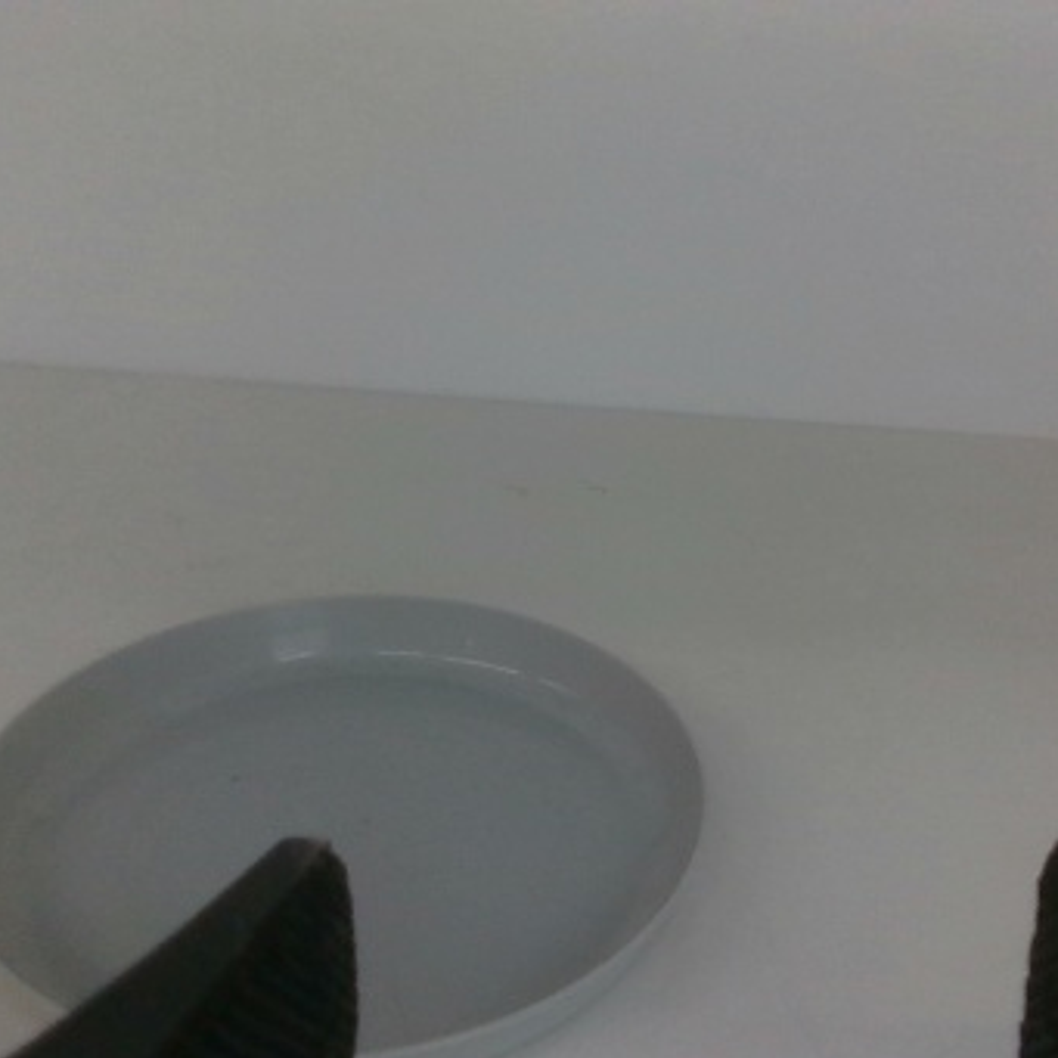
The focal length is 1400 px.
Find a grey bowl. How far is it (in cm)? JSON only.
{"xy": [417, 730], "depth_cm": 42.1}
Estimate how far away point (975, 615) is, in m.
0.51
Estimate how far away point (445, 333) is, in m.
0.64
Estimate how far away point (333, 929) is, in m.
0.11
